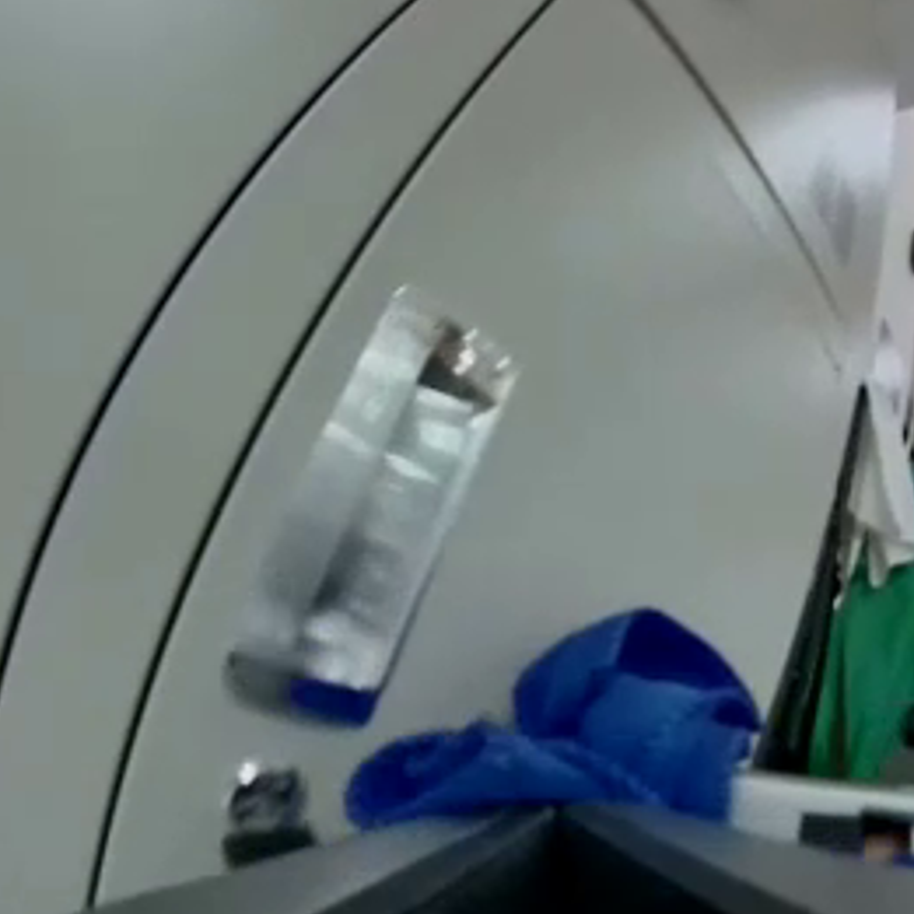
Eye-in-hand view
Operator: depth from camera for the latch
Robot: ~131 millimetres.
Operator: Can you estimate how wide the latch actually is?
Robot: ~41 millimetres.
